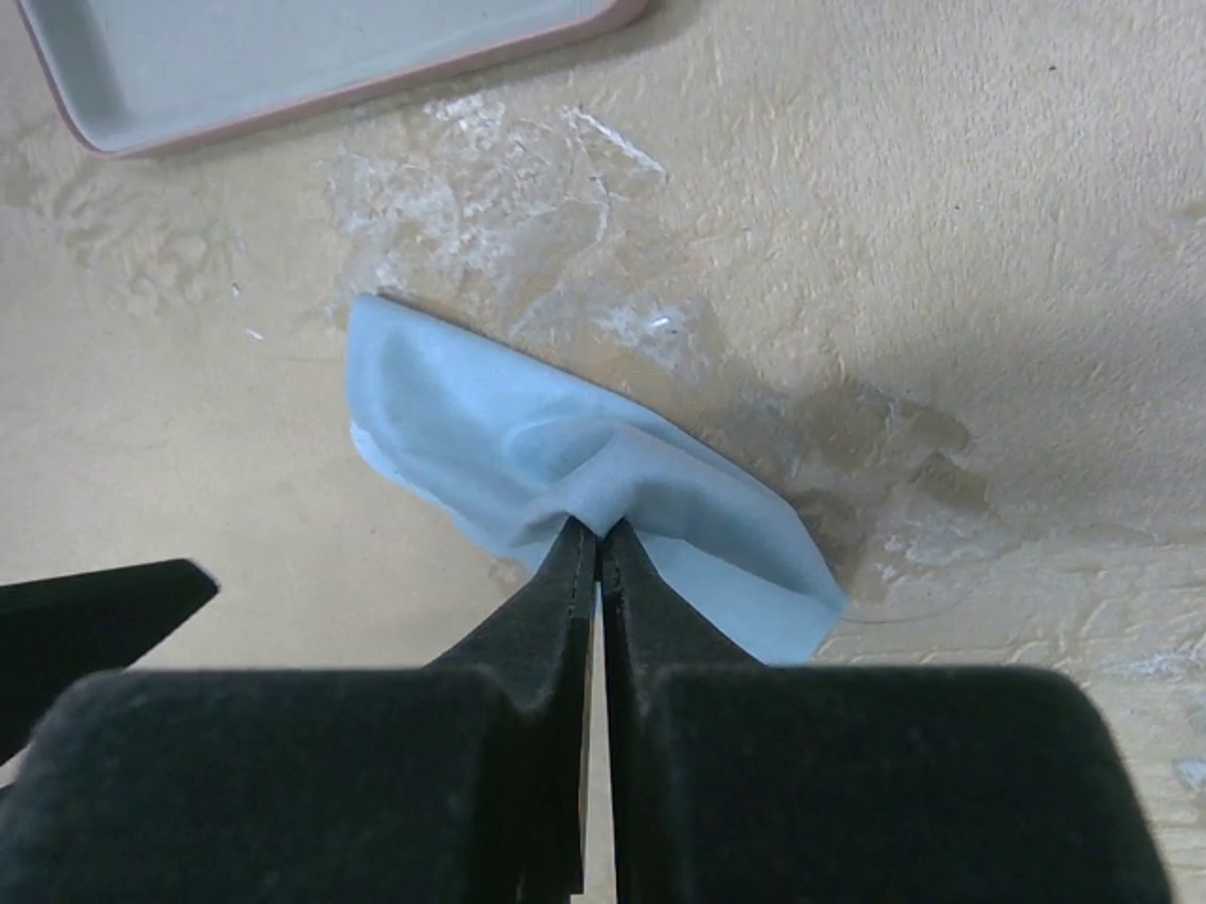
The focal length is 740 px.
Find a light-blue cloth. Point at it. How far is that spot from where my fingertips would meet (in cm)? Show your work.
Where the fingertips would meet: pixel (609, 540), depth ≈ 15.0 cm
Light-blue cloth: pixel (500, 437), depth ≈ 17.9 cm
Ahead = object depth - fingertip depth = 17.9 - 15.0 = 2.9 cm
Right of the fingertips ≈ -2.7 cm
Down from the fingertips ≈ -2.2 cm
Total distance = √(ahead² + right² + down²) = √(2.9² + (-2.7)² + (-2.2)²) = 4.5 cm
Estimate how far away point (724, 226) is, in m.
0.147
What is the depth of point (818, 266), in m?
0.142
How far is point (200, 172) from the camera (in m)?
0.194
